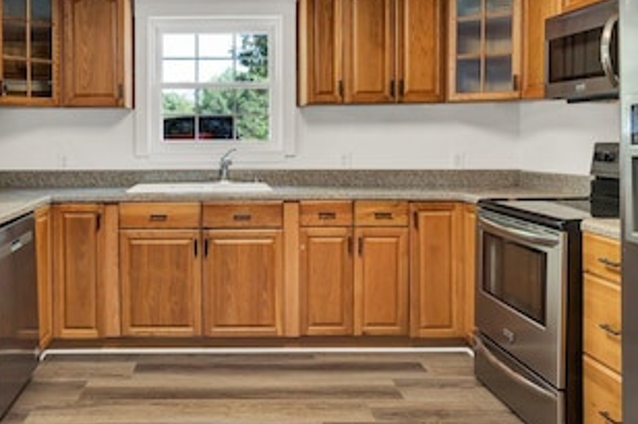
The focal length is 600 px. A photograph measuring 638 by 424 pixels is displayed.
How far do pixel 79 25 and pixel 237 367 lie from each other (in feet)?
7.28

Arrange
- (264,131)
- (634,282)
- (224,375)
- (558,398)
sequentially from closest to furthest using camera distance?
(634,282)
(558,398)
(224,375)
(264,131)

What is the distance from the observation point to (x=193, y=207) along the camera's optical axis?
3.37 metres

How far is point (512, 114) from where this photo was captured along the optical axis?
4.20 meters

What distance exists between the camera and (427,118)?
13.7 feet

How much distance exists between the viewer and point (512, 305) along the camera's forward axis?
301cm

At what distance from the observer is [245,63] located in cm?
398

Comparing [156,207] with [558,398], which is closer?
[558,398]

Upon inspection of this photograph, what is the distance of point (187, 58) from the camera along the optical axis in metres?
3.90

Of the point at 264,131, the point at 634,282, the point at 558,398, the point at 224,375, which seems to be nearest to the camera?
the point at 634,282

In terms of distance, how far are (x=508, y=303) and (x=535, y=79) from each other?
1.25 m

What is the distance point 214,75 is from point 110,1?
2.81ft

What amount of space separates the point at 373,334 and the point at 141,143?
6.15ft

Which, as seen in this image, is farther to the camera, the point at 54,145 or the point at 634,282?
the point at 54,145

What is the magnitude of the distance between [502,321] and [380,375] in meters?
0.69

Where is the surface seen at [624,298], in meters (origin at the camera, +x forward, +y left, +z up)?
(2.10, -0.91, -0.25)

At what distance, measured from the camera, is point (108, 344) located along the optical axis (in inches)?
135

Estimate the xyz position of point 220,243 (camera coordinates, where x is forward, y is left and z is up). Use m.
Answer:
(3.43, 0.58, -0.17)

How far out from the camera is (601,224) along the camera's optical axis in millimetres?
2506

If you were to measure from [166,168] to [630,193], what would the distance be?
2.73 metres

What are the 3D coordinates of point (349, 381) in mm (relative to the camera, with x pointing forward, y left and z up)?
(3251, -117, -839)

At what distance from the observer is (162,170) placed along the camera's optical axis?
390 cm

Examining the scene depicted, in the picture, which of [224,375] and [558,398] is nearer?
[558,398]
